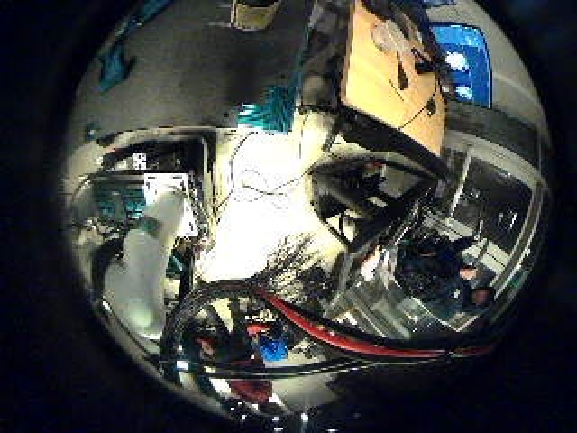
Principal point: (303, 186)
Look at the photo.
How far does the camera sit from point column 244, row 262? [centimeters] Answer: 129.3 cm
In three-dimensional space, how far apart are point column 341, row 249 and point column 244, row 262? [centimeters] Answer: 155.8 cm
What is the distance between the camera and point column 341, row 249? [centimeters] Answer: 212.4 cm
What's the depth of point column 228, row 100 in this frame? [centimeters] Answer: 19.3 cm
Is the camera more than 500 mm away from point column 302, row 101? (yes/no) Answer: yes
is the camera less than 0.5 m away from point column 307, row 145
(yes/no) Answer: no
